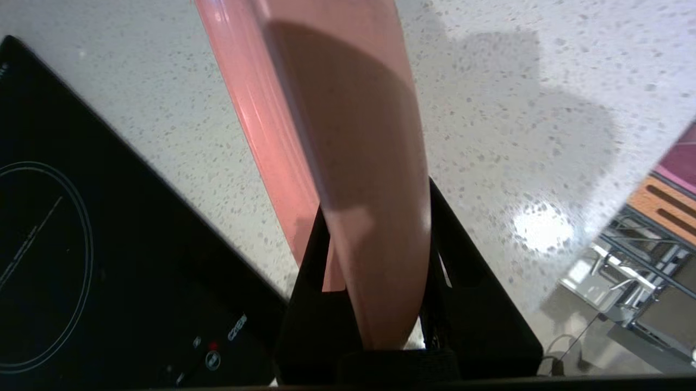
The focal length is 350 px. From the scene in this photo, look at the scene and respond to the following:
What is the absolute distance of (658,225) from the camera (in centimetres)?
41.9

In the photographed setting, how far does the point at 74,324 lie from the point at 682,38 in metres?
0.517

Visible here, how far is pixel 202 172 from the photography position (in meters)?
0.325

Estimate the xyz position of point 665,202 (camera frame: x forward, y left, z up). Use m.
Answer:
(0.421, -0.388, -0.004)

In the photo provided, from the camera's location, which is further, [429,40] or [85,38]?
[85,38]

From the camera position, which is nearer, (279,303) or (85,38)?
(279,303)

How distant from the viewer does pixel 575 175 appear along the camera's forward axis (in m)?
0.203

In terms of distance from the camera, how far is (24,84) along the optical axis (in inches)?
16.18

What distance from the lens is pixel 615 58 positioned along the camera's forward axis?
0.205 meters

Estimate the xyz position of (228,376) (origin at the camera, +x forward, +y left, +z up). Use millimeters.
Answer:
(279, 94, -141)

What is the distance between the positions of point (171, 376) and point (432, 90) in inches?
12.17

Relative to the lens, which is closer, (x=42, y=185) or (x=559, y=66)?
(x=559, y=66)

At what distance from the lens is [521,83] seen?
0.714ft

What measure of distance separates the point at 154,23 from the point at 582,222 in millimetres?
429

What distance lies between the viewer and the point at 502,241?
0.210m

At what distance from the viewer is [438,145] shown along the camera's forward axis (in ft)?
0.745

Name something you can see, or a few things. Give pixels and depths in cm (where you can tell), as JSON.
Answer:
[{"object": "plate", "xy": [348, 152]}, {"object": "black cooktop", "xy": [82, 228], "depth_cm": 35.1}, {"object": "speckled countertop", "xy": [516, 109], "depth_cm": 21.6}]
